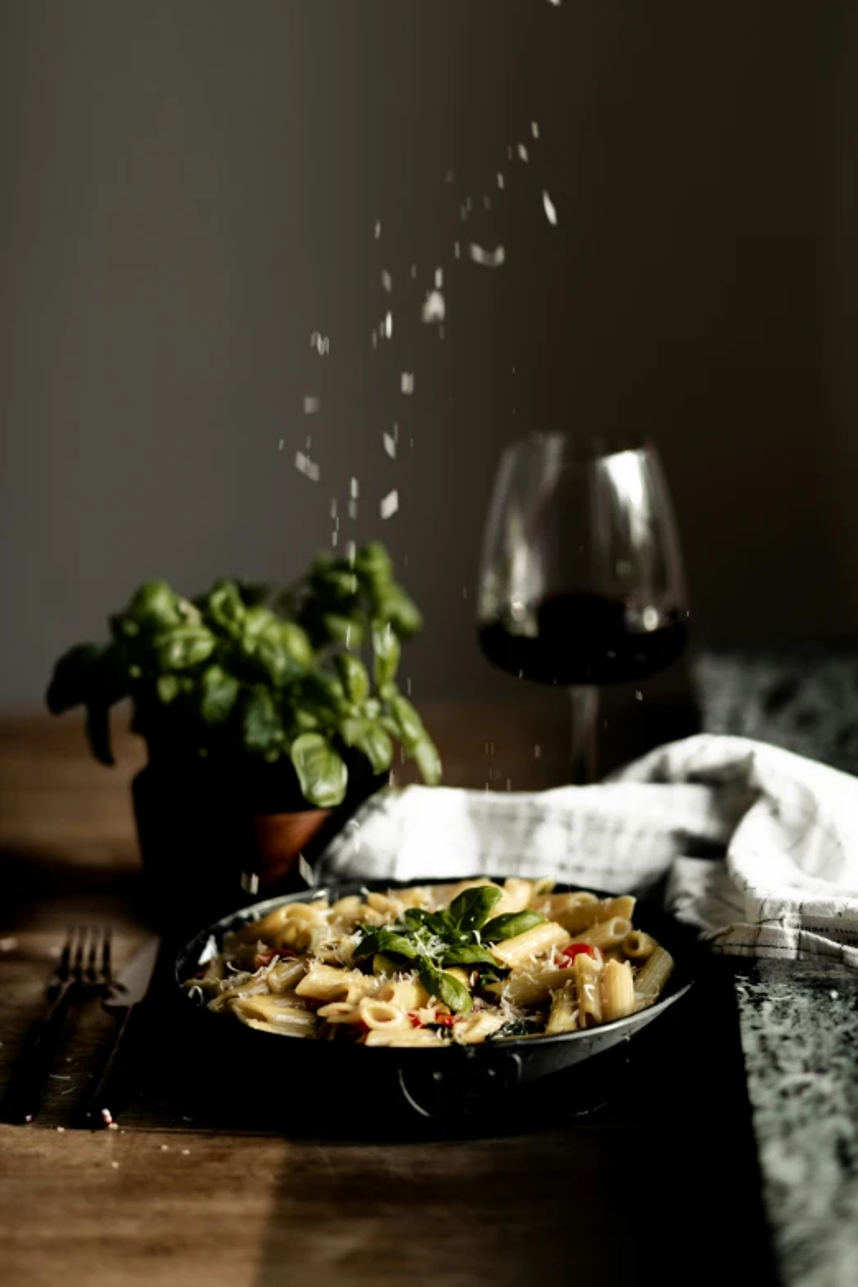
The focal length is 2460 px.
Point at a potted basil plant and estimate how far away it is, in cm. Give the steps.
Pixel: (252, 715)
Opposite edges: (133, 801), (413, 604)
Span in the image = √((413 − 133)² + (801 − 604)²) = 342 px
Physical span ≈ 17.4 cm
Distance = focal length × physical span ÷ span in the image = 2460 × 17.4 ÷ 342 = 125.2 cm
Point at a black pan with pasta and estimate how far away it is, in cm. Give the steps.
Pixel: (421, 1060)
Opposite edges: (184, 1016), (687, 987)
Span in the image = √((687 − 184)² + (1016 − 987)²) = 504 px
Physical span ≈ 20.0 cm
Distance = focal length × physical span ÷ span in the image = 2460 × 20.0 ÷ 504 = 97.6 cm
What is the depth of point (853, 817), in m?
1.192
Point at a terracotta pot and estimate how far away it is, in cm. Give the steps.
Pixel: (227, 839)
Opposite edges: (142, 848), (385, 783)
Span in the image = √((385 − 142)² + (848 − 783)²) = 252 px
Physical span ≈ 12.7 cm
Distance = focal length × physical span ÷ span in the image = 2460 × 12.7 ÷ 252 = 124.0 cm
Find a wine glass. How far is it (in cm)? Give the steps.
Pixel: (581, 572)
Opposite edges: (574, 441), (590, 779)
Span in the image = √((590 − 574)² + (779 − 441)²) = 338 px
Physical span ≈ 18.2 cm
Distance = focal length × physical span ÷ span in the image = 2460 × 18.2 ÷ 338 = 132.5 cm
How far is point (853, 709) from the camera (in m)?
1.485
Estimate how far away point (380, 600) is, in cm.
137.3
